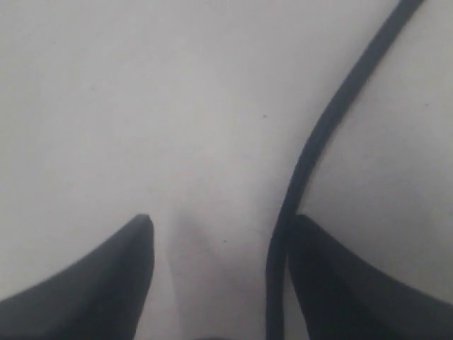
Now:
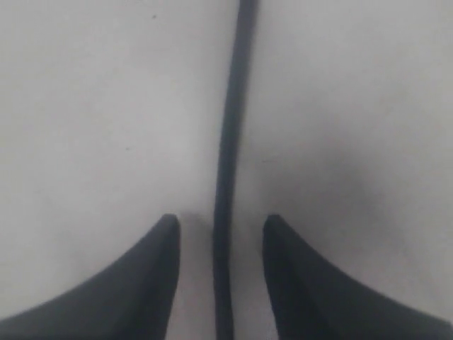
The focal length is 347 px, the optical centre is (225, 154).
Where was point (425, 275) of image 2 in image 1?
out of view
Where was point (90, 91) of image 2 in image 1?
[202, 181]
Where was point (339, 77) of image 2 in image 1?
out of view
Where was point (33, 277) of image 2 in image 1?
out of view
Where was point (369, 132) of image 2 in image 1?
out of view
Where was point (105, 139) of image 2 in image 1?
[211, 229]
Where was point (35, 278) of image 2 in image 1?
out of view
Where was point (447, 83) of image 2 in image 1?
out of view
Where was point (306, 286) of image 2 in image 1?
on the gripper
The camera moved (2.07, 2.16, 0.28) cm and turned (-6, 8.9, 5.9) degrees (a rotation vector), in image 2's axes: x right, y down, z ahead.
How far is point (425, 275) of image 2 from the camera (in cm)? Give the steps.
Match in image 1: out of view, so can't triangulate
Depth ≈ 11.7 cm
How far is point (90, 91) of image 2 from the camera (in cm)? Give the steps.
Match in image 1: (202, 181)
Lens distortion: small
Corrected for the turn = (202, 181) rotated by (6, -8.9, -5.9) degrees = (148, 150)
Shift in y = 150 - 91 = 59 px
Pixels from centre = 150 - 154 = -4 px
Depth = (focal length × move down - pixels from centre × move ahead) / shift = (347 × 2.16 - (-4) × 0.28) / 59 = (749.52 - (-1.12)) / 59 = 750.64 / 59 = 12.7 cm
